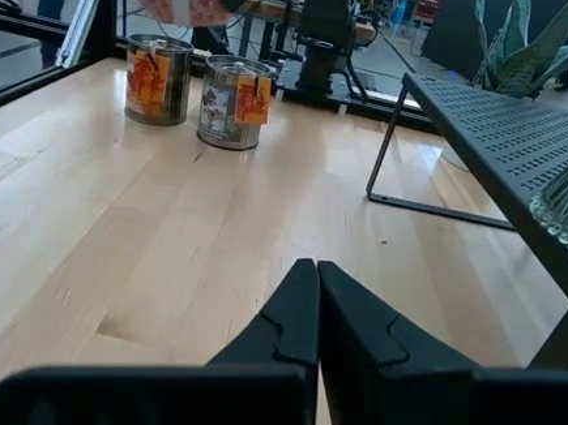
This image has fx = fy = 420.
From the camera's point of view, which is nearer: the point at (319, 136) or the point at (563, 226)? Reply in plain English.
Looking at the point at (319, 136) and the point at (563, 226), what sits nearer the lens is the point at (563, 226).

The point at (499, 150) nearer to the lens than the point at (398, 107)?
yes

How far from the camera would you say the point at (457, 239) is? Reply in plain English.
The camera sees the point at (457, 239) at a depth of 43.4cm.

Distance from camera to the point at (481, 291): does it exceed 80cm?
no

